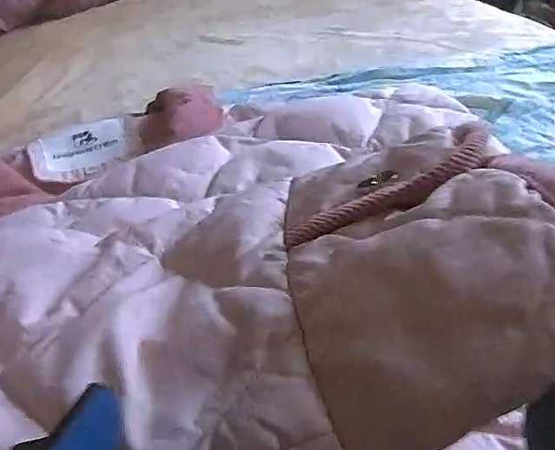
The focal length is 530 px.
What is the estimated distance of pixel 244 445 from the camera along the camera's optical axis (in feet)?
0.391

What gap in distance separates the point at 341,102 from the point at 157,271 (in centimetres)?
21.6

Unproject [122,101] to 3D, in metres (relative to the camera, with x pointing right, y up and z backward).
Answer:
(-0.169, 0.135, -0.554)

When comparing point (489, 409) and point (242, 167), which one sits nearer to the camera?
point (489, 409)

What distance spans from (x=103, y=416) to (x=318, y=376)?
0.167 ft

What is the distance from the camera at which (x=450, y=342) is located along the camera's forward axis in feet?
0.353

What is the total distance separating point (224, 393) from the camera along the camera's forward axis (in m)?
0.130

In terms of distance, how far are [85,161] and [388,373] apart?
31.1 cm

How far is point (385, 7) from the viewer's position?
0.832 metres

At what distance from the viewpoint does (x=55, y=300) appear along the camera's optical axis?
0.179 m

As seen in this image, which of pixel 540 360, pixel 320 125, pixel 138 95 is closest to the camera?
pixel 540 360

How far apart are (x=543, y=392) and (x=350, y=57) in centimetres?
58.3

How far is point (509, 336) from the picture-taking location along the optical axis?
0.101m

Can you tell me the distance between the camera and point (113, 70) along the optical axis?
0.659 metres

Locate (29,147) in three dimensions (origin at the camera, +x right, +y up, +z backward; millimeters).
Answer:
(-195, 62, -383)

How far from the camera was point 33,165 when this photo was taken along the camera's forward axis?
0.363m

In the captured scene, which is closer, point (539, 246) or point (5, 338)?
point (539, 246)

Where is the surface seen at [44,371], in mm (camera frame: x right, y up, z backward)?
(-72, -44, -147)

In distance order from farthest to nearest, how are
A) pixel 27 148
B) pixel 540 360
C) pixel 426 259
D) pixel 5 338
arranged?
pixel 27 148, pixel 5 338, pixel 426 259, pixel 540 360

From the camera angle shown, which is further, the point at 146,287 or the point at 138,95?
the point at 138,95

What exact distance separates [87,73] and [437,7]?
1.855 feet

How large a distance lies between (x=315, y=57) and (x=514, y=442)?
21.79 inches

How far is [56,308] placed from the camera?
0.575ft
